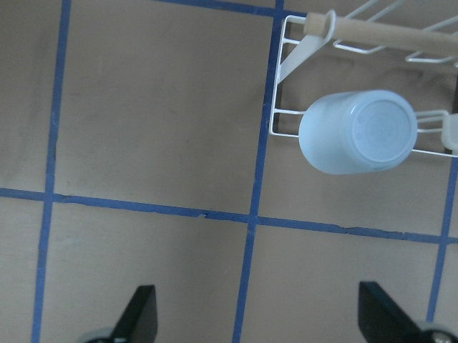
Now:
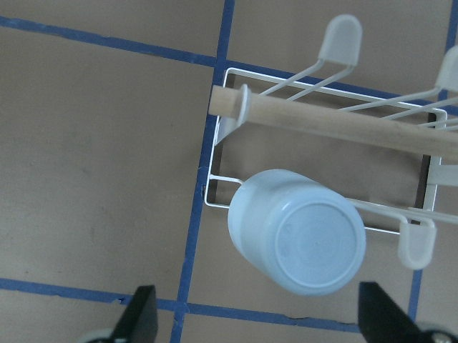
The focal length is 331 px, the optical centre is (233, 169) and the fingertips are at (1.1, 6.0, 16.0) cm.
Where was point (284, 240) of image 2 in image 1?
[358, 129]
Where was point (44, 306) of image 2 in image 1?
[145, 220]
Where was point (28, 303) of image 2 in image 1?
[133, 218]
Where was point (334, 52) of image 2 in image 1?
out of view
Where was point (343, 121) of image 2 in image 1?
[403, 33]
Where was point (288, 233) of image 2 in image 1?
[360, 123]
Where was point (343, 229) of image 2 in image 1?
[400, 118]
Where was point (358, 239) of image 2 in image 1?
[412, 125]
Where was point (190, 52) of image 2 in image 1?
[253, 5]
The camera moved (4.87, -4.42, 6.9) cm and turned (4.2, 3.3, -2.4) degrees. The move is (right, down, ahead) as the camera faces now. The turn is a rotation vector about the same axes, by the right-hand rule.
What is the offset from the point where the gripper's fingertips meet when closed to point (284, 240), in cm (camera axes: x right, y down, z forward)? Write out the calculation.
Match in image 1: (358, 129)
Lens distortion: small
With the camera's turn undone = (358, 129) rotated by (-4.2, -3.3, 2.4) degrees = (337, 159)
Disparity in y = 159 − 240 = -81 px
Pixels from centre = 159 − 169 = -10 px
Depth = (focal length × move down − pixels from centre × move ahead) / disparity = (331 × (-4.42) − (-10) × 6.9) / (-81) = (-1463.02 − (-69)) / (-81) = -1394.02 / (-81) = 17.2 cm
Right of the camera = (x − centre x) × depth / focal length = (284 − 233) × 17.2 / 331 = 2.7 cm
Down from the camera = (y − centre y) × depth / focal length = (240 − 169) × 17.2 / 331 = 3.7 cm
From the fingertips = (right, down, depth) − fingertips = (2.7, 3.7, 17.2) − (1.1, 6.0, 16.0) = (1.6, -2.3, 1.2) cm
If I closed now, would that point be between the fingertips? no
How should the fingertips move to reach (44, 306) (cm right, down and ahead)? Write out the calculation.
Match in image 1: (145, 220)
Lens distortion: small
With the camera's turn undone = (145, 220) rotated by (-4.2, -3.3, 2.4) degrees = (120, 242)
Disparity in x = 120 − 44 = 76 px
Pixels from centre = 120 − 233 = -113 px
Depth = (focal length × move right − pixels from centre × move ahead) / disparity = (331 × 4.87 − (-113) × 6.9) / 76 = (1611.97 − (-779.7)) / 76 = 2391.67 / 76 = 31.5 cm
Right of the camera = (x − centre x) × depth / focal length = (44 − 233) × 31.5 / 331 = -18.0 cm
Down from the camera = (y − centre y) × depth / focal length = (306 − 169) × 31.5 / 331 = 13.0 cm
From the fingertips = (right, down, depth) − fingertips = (-18.0, 13.0, 31.5) − (1.1, 6.0, 16.0) = (-19.1, 7.0, 15.5) cm
If I closed now, would that point be between the fingertips? no
